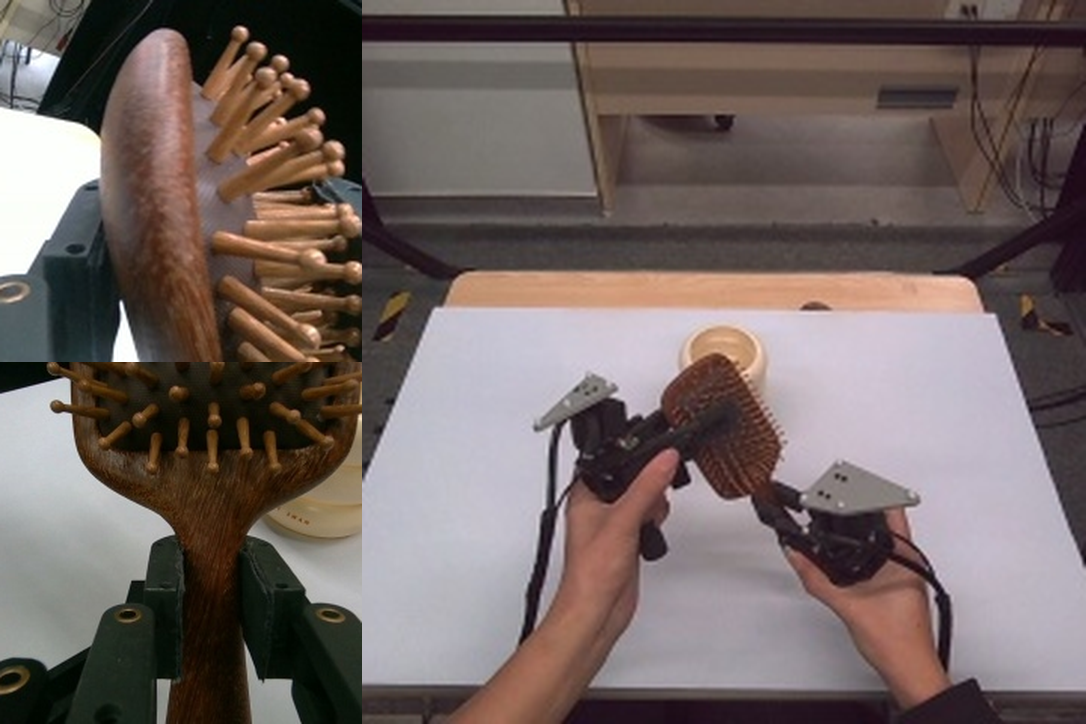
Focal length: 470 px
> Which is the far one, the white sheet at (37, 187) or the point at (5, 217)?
the white sheet at (37, 187)
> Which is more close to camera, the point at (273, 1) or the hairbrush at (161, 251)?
the hairbrush at (161, 251)
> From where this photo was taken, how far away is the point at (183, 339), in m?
0.066m
